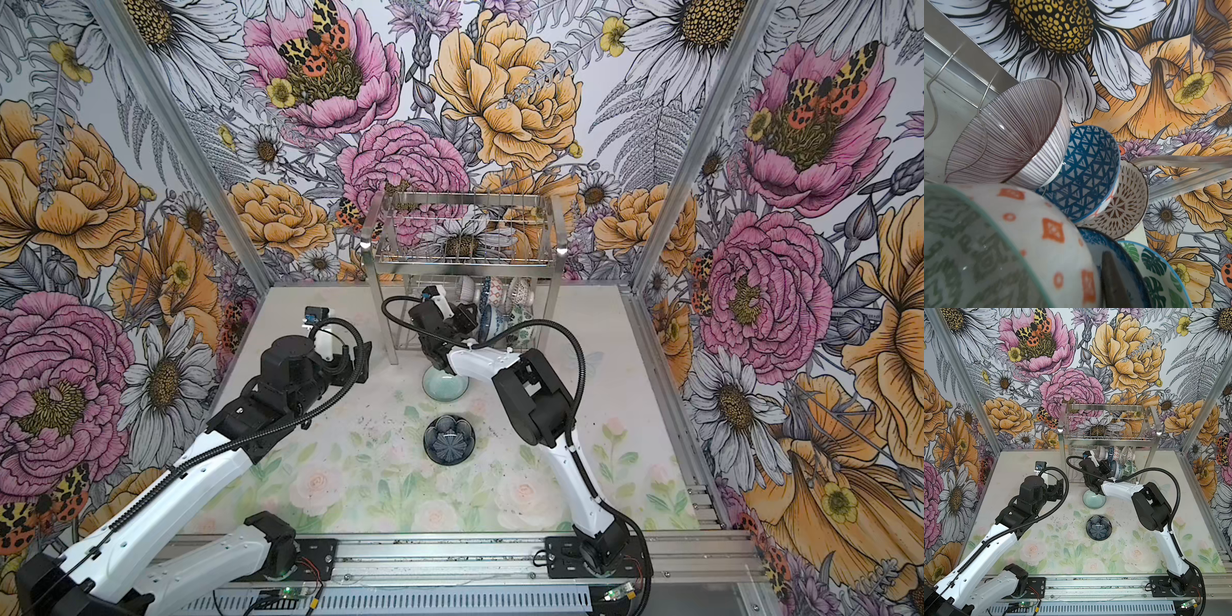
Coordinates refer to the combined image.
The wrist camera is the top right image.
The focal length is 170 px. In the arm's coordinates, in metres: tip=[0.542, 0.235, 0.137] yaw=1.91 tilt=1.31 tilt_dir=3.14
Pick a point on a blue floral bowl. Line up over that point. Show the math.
Blue floral bowl: at (1092, 239)
Spot straight below the gripper: (980, 283)
Gap right in the image ≈ 0.041 m
Gap up in the image ≈ 0.027 m
Image right, in the arm's axes = (cos(yaw), sin(yaw)) = (cos(1.91), sin(1.91)) = (-0.333, 0.943)
Image up, in the arm's axes = (-sin(yaw), cos(yaw)) = (-0.943, -0.333)
Move = gap right * image right + gap up * image up = 0.041 * (-0.333, 0.943) + 0.027 * (-0.943, -0.333) = (-0.039, 0.030) m
Goal = tip + move = (0.542, 0.235) + (-0.039, 0.030) = (0.503, 0.265) m
Distance to move = sqrt((-0.039)^2 + 0.030^2) = 0.049 m
Lined up before moving (within 0.02 m)? 0.049 >= 0.02, so no
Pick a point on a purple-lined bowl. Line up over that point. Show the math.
Purple-lined bowl: at (1016, 138)
Spot straight below the gripper: (980, 283)
Gap right in the image ≈ -0.031 m (measured parallel to the ground, though from here the point appears right of the landing spot)
Gap up in the image ≈ 0.118 m
Image right, in the arm's axes = (cos(yaw), sin(yaw)) = (cos(1.91), sin(1.91)) = (-0.333, 0.943)
Image up, in the arm's axes = (-sin(yaw), cos(yaw)) = (-0.943, -0.333)
Move = gap right * image right + gap up * image up = -0.031 * (-0.333, 0.943) + 0.118 * (-0.943, -0.333) = (-0.101, -0.069) m
Goal = tip + move = (0.542, 0.235) + (-0.101, -0.069) = (0.441, 0.166) m
Distance to move = sqrt((-0.101)^2 + (-0.069)^2) = 0.122 m
Lined up before moving (within 0.02 m)? 0.122 >= 0.02, so no
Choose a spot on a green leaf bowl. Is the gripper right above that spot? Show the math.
Green leaf bowl: at (1151, 263)
Spot straight below the gripper: (980, 283)
Gap right in the image ≈ 0.129 m
Gap up in the image ≈ 0.019 m
Image right, in the arm's axes = (cos(yaw), sin(yaw)) = (cos(1.91), sin(1.91)) = (-0.333, 0.943)
Image up, in the arm's axes = (-sin(yaw), cos(yaw)) = (-0.943, -0.333)
Move = gap right * image right + gap up * image up = 0.129 * (-0.333, 0.943) + 0.019 * (-0.943, -0.333) = (-0.061, 0.115) m
Goal = tip + move = (0.542, 0.235) + (-0.061, 0.115) = (0.481, 0.350) m
Distance to move = sqrt((-0.061)^2 + 0.115^2) = 0.130 m
Lined up (within 0.02 m)? 0.130 >= 0.02, so no
